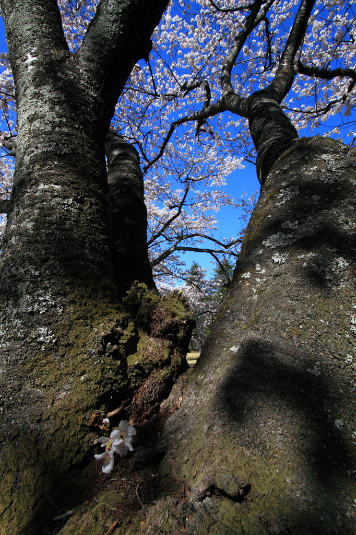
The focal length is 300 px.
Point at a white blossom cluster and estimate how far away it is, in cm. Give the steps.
Position in the image: (115, 443)
Edge pixels: (102, 470), (127, 420)
Apparent size = sqrt((127 - 102)^2 + (470 - 420)^2) = 56 px
Real size ≈ 7.7 cm
Depth = focal length * real size / apparent size = 300 * 7.7 / 56 = 41.2 cm
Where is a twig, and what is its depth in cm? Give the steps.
Position in the image: (69, 512)
Edge pixels: (53, 520), (88, 502)
Apparent size = sqrt((88 - 53)^2 + (520 - 502)^2) = 39 px
Real size ≈ 4.7 cm
Depth = focal length * real size / apparent size = 300 * 4.7 / 39 = 36.2 cm
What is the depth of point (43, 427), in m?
0.405
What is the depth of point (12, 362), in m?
0.432
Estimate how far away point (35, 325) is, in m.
0.452
